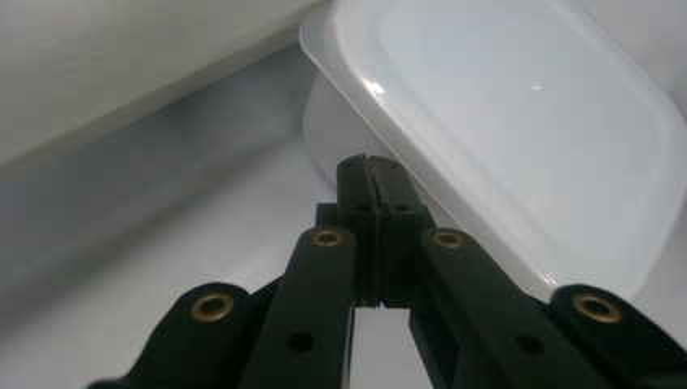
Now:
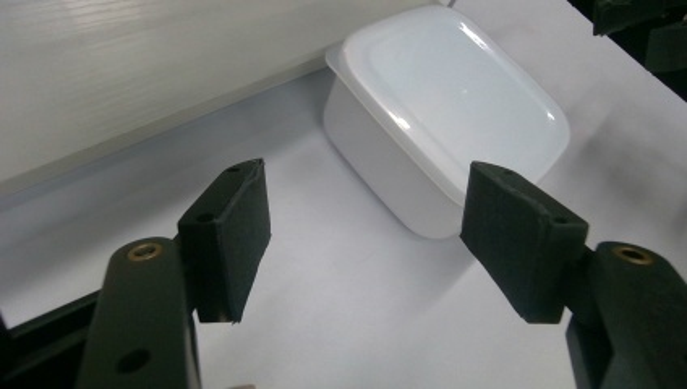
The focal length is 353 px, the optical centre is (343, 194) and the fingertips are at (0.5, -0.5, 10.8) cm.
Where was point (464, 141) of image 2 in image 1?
[537, 176]
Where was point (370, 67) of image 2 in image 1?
[379, 49]
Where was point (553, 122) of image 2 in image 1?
[671, 141]
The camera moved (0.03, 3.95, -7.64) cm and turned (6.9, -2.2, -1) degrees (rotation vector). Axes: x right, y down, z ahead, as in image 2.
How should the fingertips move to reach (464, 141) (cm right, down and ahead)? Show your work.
Same point in image 1: (537, 176)
Lens distortion: small
Without the rotation = (537, 176) rotated by (-6.9, 2.2, 1) degrees = (555, 222)
Disparity in x = 555 - 464 = 91 px
Pixels from centre = 555 - 343 = 212 px
Depth = (focal length * move right - pixels from centre * move ahead) / disparity = (353 * 0.03 - 212 * (-7.64)) / 91 = (10.59 - (-1619.68)) / 91 = 1630.27 / 91 = 17.9 cm
Right of the camera = (x - centre x) * depth / focal length = (464 - 343) * 17.9 / 353 = 6.1 cm
Down from the camera = (y - centre y) * depth / focal length = (141 - 194) * 17.9 / 353 = -2.7 cm
Offset = (right, down, depth) - fingertips = (6.1, -2.7, 17.9) - (0.5, -0.5, 10.8) = (5.6, -2.2, 7.1) cm
Is that point where the fingertips would close? no
